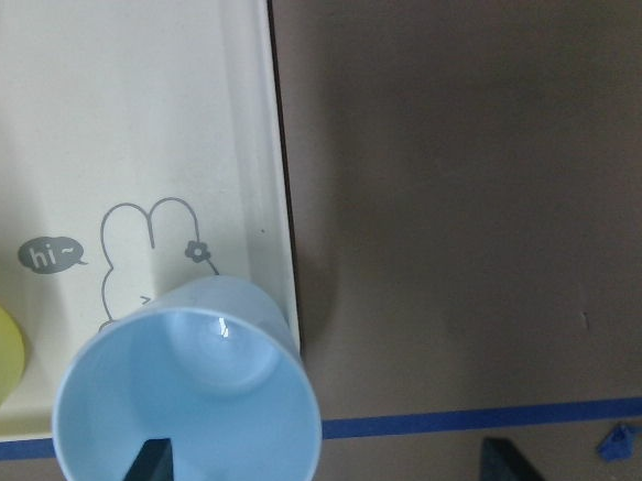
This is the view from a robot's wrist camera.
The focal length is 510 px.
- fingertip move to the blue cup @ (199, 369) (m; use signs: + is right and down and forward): (-0.055, -0.003, 0.071)
